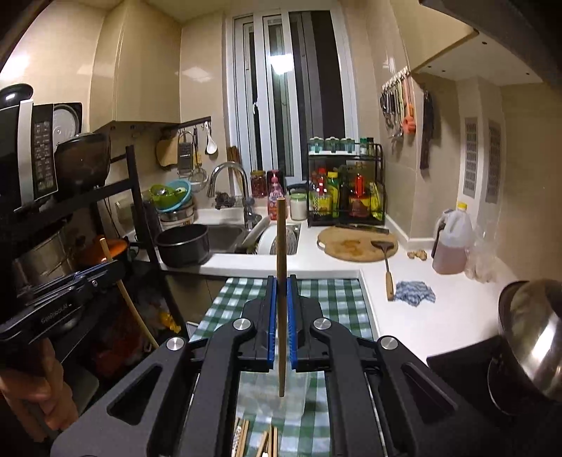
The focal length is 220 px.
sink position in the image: column 225, row 236
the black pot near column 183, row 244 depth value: 0.704 m.
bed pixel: No bed in view.
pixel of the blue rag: column 415, row 292
